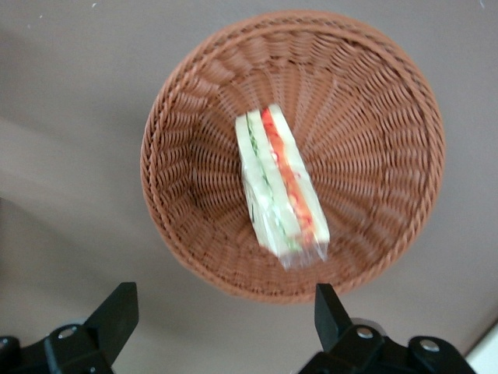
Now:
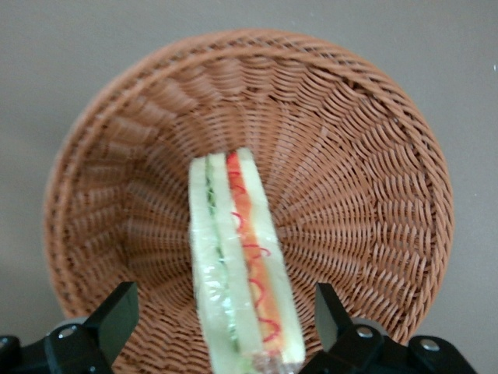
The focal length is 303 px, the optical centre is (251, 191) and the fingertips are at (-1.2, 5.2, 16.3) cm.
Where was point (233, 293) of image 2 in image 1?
[277, 201]
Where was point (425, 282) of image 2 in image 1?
[424, 192]
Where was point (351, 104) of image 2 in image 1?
[353, 58]
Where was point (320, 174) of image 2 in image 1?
[335, 117]
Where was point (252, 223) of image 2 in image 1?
[286, 157]
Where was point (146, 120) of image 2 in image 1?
[199, 93]
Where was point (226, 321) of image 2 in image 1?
[275, 219]
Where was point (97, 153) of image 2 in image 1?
[170, 122]
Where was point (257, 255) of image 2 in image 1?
[292, 178]
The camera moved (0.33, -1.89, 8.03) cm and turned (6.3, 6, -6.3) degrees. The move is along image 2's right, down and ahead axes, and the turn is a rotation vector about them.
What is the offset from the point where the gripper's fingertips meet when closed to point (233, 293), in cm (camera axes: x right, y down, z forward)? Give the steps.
Same point in image 1: (277, 201)
Lens distortion: small
Corrected for the turn = (277, 201) rotated by (-6.3, -6, 6.3) degrees = (242, 236)
Shift in y = 236 - 293 = -57 px
Pixels from centre = 236 - 191 = 45 px
Depth = (focal length * move down - pixels from centre * move ahead) / shift = (303 * (-1.89) - 45 * 8.03) / (-57) = (-572.67 - 361.35) / (-57) = -934.02 / (-57) = 16.4 cm
Right of the camera = (x - centre x) * depth / focal length = (233 - 251) * 16.4 / 303 = -1.0 cm
Down from the camera = (y - centre y) * depth / focal length = (293 - 191) * 16.4 / 303 = 5.5 cm
From the fingertips = (right, down, depth) - fingertips = (-1.0, 5.5, 16.4) - (-1.2, 5.2, 16.3) = (0.2, 0.3, 0.1) cm
Is that point where the fingertips would close? yes
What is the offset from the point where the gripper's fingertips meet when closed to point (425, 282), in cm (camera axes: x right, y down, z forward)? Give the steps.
Same point in image 1: (424, 192)
Lens distortion: small
Corrected for the turn = (424, 192) rotated by (-6.3, -6, 6.3) degrees = (383, 241)
Shift in x = 383 - 425 = -42 px
Pixels from centre = 383 - 251 = 132 px
Depth = (focal length * move right - pixels from centre * move ahead) / shift = (303 * 0.33 - 132 * 8.03) / (-42) = (99.99 - 1059.96) / (-42) = -959.97 / (-42) = 22.9 cm
Right of the camera ~ 13.3 cm
Down from the camera ~ 7.0 cm
From the fingertips = (right, down, depth) - fingertips = (13.3, 7.0, 22.9) - (-1.2, 5.2, 16.3) = (14.5, 1.8, 6.6) cm
Is that point where the fingertips would close? no
